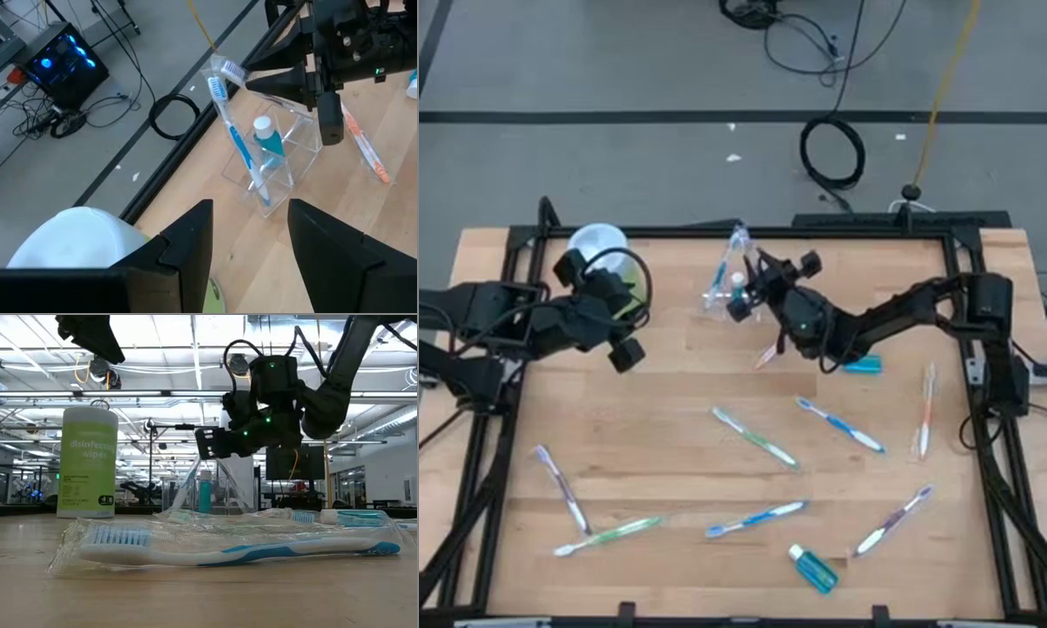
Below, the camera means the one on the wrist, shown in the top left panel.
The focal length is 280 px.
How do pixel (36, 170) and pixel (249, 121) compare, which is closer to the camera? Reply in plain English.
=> Pixel (249, 121), it seems.
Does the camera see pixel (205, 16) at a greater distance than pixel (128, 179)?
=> yes
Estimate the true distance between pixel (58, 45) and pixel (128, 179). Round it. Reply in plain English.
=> It comes to 4 ft.
